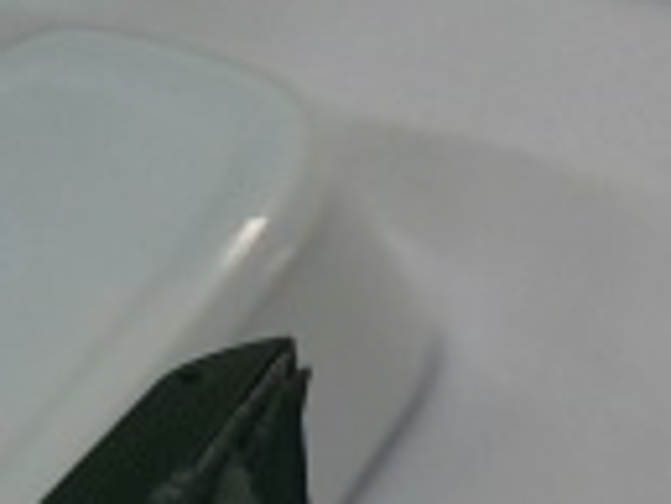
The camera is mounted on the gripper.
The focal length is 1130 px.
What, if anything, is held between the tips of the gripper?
Nothing visible
closer to camera: the spot at pixel 75,433 or the spot at pixel 574,33?
spot at pixel 75,433
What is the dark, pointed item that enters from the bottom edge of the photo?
Part of the gripper
Camera-to-container located at 2,293 range, in m? Digits only.
0.207
How much distance lies between the spot at pixel 75,433 and the container located at 2,293, point to point, in m? Digits only.
0.042
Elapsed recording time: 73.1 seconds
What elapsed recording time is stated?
73.1 seconds
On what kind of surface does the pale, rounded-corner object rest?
It rests on a plain, light grey or whitish surface.
